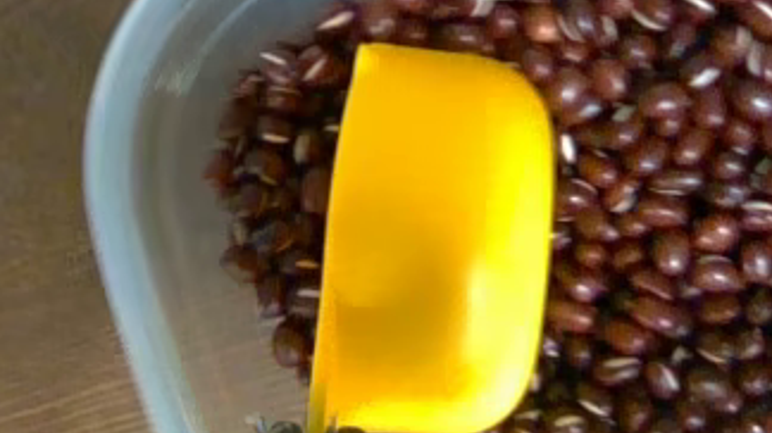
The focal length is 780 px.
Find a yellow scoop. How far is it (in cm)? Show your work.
Position in the image: (437, 246)
Edges: (327, 241), (546, 263)
Span in pixels = √((546 − 327)² + (263 − 241)²) = 220 px
Actual span ≈ 3.2 cm
Distance from the camera = focal length × actual span / span in pixels = 780 × 3.2 / 220 = 11.3 cm
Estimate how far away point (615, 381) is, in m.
0.131
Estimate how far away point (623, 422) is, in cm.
13.1
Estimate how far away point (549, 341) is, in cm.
13.4
